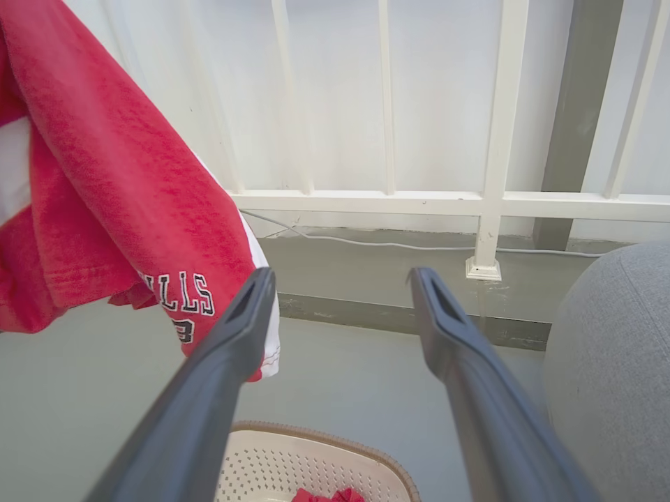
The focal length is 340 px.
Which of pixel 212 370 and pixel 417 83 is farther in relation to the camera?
pixel 417 83

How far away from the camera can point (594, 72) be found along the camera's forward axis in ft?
2.13

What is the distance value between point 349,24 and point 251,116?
0.35m

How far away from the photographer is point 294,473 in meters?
0.45

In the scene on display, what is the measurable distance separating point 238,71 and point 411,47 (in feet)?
1.46

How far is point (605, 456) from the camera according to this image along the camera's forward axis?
0.27 meters

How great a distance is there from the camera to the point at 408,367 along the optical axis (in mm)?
650

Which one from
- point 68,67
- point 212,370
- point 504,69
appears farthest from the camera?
point 504,69

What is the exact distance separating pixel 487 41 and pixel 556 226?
1.463 ft

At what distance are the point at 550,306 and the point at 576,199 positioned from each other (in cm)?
20.1

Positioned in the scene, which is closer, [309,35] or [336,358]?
[336,358]

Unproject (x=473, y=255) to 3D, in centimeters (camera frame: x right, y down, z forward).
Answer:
(32.6, 1.2, 81.0)

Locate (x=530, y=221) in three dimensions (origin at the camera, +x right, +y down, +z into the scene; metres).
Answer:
(0.501, -0.075, 0.879)

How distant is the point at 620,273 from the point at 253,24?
89.9 centimetres

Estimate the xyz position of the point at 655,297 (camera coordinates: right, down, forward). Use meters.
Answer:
(0.287, 0.042, 0.300)

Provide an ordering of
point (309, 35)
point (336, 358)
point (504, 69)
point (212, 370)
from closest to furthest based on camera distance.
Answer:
point (212, 370)
point (504, 69)
point (336, 358)
point (309, 35)

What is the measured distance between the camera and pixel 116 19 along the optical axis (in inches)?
27.47

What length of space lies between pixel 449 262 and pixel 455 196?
18.1 centimetres

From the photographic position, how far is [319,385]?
642 millimetres

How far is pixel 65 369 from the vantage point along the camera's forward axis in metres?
0.75

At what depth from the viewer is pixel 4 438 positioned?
0.61 m

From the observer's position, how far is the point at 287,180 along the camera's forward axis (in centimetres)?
105.2
